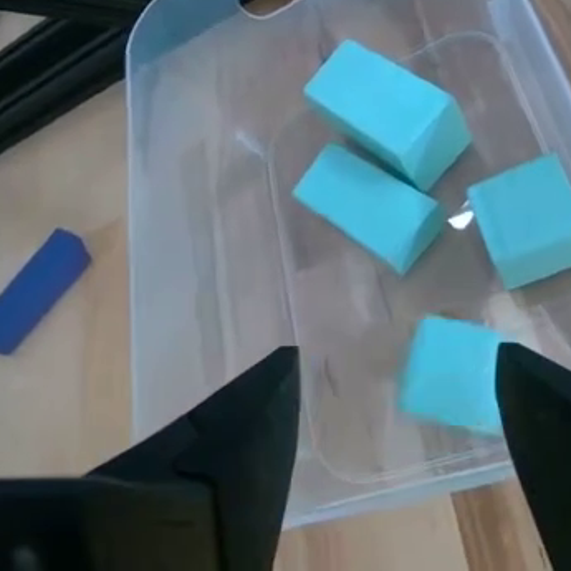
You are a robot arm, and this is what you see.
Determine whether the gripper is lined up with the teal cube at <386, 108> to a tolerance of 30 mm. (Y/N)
N
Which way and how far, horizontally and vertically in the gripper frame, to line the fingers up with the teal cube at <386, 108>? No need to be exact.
right: 1 mm and up: 44 mm
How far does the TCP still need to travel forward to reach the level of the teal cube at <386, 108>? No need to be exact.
115 mm
